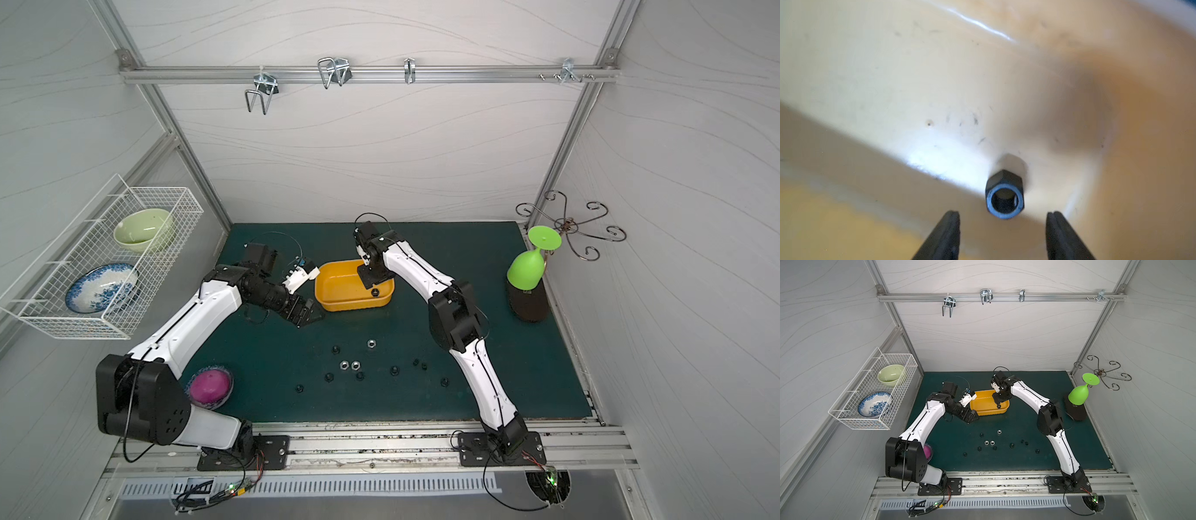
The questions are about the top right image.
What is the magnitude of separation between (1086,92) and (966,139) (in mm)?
82

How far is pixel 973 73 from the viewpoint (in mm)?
120

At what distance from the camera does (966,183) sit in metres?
0.136

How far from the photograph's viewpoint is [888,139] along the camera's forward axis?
0.133m

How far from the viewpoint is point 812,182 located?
0.142 metres

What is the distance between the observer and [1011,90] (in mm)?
120

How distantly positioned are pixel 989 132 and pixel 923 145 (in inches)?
1.80

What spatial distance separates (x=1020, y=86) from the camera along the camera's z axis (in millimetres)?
119

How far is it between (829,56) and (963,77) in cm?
8.6

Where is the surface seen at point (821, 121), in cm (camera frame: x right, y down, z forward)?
(-11.1, -0.6, 13.4)

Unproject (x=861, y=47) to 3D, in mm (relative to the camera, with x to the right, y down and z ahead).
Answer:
(-80, -49, 123)

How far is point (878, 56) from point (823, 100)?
0.151 feet

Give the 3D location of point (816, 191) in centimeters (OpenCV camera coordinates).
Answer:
(-11.7, 3.8, 14.1)

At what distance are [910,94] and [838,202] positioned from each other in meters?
0.087

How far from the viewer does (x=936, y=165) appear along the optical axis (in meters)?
0.135

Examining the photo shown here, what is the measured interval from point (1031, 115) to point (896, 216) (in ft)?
0.379

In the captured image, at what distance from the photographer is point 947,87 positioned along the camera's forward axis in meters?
0.123

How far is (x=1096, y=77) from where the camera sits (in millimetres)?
113
